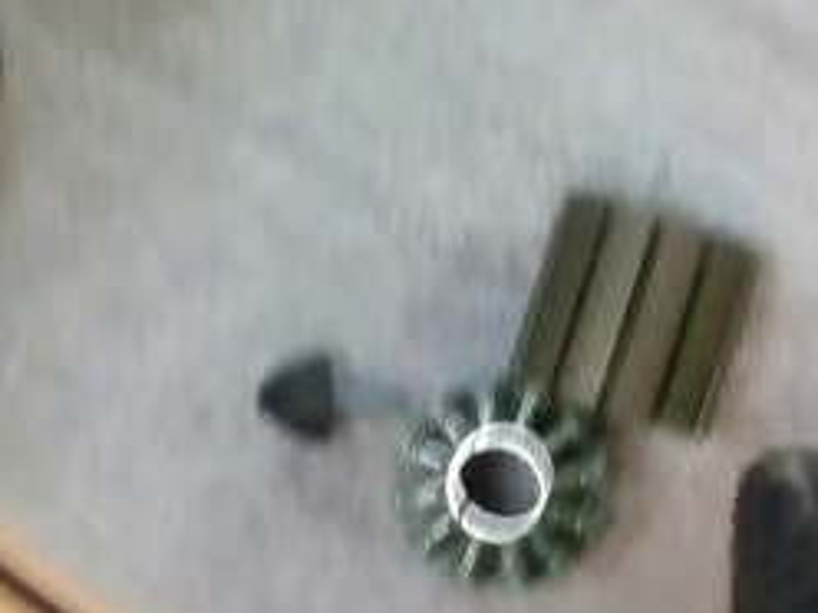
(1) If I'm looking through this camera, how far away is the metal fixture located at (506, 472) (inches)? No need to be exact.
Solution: 15in.
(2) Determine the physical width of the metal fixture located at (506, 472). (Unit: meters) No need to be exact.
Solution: 0.04m.
